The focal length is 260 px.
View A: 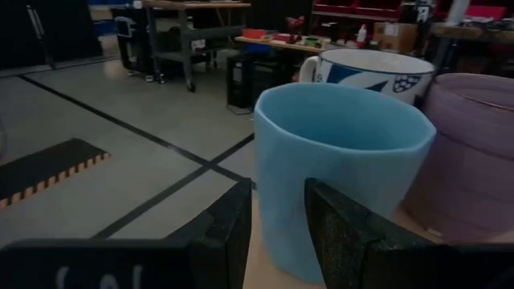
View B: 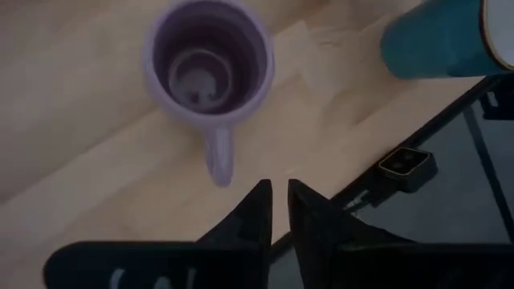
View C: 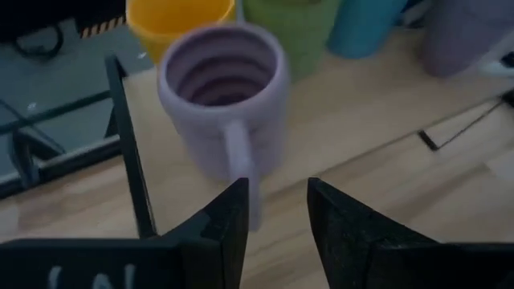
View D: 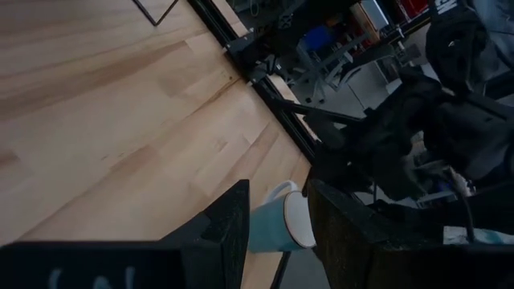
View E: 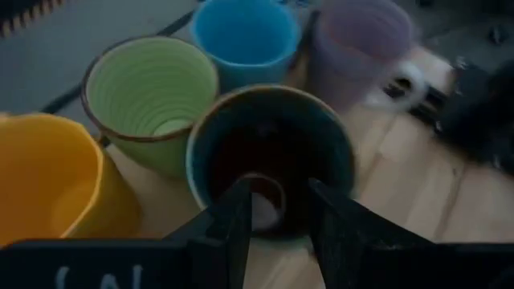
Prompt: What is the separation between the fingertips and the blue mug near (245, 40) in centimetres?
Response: 18.0cm

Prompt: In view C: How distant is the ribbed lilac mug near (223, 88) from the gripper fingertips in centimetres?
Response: 11.7cm

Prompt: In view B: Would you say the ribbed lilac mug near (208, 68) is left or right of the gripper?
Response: Left

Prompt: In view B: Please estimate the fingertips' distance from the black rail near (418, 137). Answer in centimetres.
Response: 31.4cm

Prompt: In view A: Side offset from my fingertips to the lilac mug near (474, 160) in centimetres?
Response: 11.7cm to the right

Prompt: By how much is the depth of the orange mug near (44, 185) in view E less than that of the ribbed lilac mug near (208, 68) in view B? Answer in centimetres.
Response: 7.6cm

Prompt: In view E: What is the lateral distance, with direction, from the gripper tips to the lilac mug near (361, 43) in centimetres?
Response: 8.3cm to the right

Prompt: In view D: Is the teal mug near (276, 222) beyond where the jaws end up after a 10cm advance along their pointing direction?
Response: Yes

